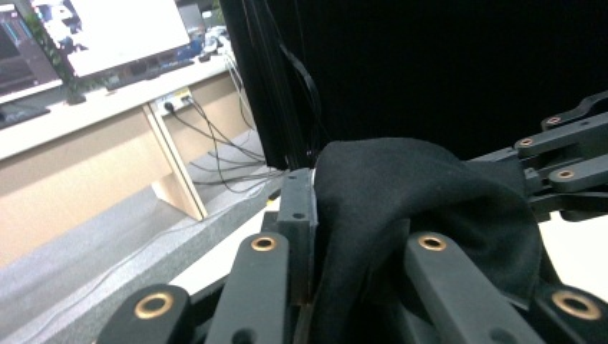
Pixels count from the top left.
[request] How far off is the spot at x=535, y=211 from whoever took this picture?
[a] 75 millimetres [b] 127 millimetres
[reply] [b] 127 millimetres
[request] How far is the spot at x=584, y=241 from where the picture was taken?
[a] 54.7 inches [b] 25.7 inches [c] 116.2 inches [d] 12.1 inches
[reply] [d] 12.1 inches
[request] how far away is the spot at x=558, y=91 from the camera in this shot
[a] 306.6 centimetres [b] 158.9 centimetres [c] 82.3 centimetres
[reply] [c] 82.3 centimetres
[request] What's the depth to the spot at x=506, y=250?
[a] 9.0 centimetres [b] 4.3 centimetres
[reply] [a] 9.0 centimetres
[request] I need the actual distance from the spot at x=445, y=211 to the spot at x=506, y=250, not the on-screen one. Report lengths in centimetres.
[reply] 2.2 centimetres
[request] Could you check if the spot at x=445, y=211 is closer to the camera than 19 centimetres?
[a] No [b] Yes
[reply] [b] Yes
